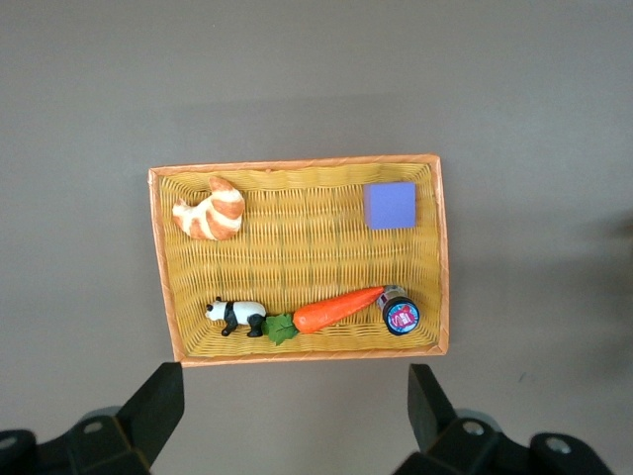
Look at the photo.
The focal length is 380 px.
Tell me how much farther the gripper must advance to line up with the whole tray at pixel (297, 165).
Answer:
Approx. 14.3 in
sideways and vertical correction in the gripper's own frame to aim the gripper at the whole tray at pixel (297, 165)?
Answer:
Left: 0.8 in, up: 5.2 in
